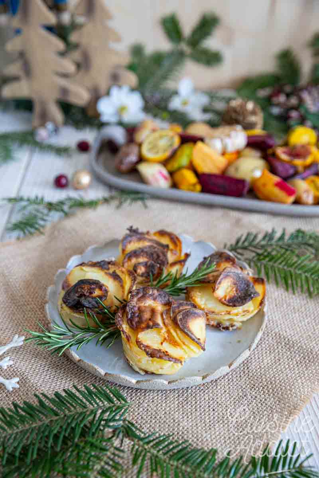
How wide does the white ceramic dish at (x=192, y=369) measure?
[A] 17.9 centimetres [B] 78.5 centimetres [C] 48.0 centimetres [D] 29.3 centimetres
[A]
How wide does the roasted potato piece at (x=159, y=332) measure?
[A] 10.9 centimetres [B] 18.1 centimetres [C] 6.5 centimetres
[C]
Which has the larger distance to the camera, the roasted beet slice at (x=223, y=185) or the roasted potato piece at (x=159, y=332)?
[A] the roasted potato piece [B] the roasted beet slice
[B]
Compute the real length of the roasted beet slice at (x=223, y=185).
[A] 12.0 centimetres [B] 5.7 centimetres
[B]
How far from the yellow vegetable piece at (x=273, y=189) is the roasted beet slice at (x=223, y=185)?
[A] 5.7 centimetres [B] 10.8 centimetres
[A]
